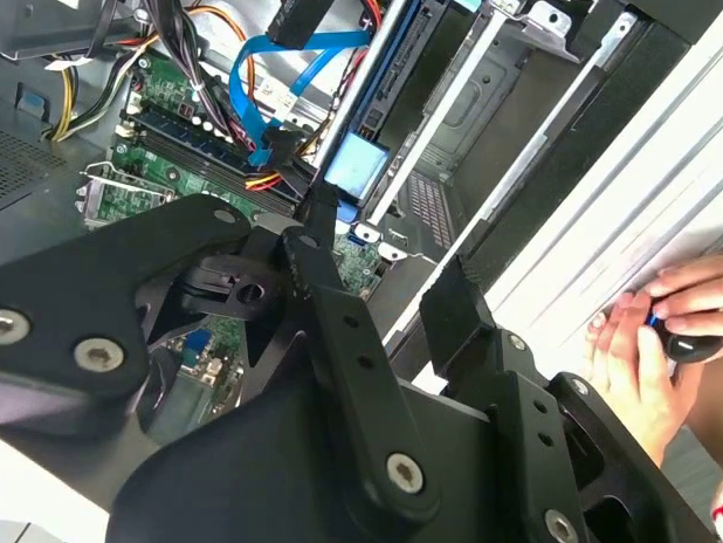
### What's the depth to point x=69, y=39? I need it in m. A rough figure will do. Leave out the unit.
0.24

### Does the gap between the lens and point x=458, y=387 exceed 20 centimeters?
no

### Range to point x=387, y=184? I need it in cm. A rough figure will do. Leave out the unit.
23

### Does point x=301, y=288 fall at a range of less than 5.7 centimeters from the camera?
no

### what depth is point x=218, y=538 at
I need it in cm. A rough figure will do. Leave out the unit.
5

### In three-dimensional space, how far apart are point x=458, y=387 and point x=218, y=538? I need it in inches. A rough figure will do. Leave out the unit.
3

